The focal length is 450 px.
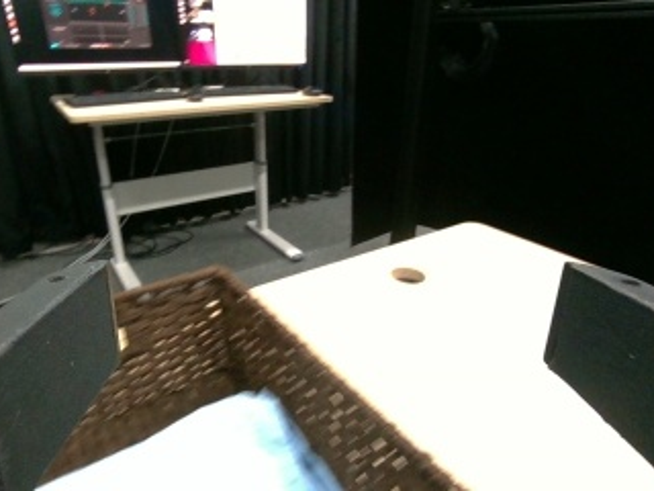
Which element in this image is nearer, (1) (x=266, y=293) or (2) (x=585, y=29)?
(1) (x=266, y=293)

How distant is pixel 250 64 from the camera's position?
204.6cm

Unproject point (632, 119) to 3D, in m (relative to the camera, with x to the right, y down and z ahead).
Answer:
(0.785, -0.325, 1.204)

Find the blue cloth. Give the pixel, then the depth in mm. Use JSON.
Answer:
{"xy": [217, 451], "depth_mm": 298}

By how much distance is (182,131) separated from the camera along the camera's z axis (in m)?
2.17

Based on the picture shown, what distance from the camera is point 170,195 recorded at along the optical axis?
2.06 metres

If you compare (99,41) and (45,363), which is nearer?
(45,363)

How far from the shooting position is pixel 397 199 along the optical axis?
1884 millimetres

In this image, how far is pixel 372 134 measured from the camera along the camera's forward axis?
1724 mm

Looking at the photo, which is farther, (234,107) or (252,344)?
(234,107)

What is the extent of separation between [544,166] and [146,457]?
1.45 m

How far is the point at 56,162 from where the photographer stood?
1.96 metres

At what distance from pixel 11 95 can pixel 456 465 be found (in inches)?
84.71

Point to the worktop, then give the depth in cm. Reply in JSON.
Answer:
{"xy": [473, 359], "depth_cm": 47.3}

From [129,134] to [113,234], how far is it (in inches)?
19.52

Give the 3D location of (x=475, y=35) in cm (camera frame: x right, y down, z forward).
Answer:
(51.5, -73.5, 159.3)

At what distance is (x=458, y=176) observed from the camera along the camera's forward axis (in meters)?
1.76

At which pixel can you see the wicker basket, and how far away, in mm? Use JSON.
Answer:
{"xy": [268, 359], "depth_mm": 333}

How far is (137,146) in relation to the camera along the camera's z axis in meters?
2.08

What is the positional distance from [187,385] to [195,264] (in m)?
1.74
